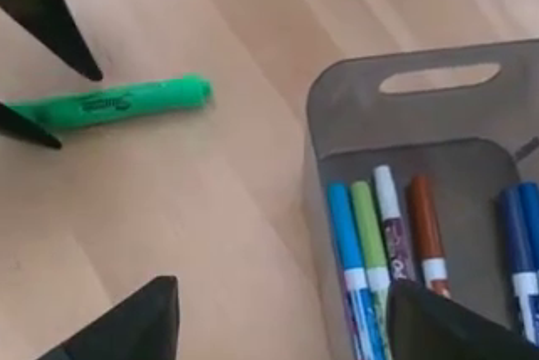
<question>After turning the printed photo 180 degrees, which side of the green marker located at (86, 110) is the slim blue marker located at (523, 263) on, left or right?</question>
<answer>left</answer>
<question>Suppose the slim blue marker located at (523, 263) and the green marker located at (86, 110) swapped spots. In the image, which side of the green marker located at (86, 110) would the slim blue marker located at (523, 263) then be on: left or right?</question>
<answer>left</answer>
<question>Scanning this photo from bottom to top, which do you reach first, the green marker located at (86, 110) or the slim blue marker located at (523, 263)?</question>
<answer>the slim blue marker</answer>
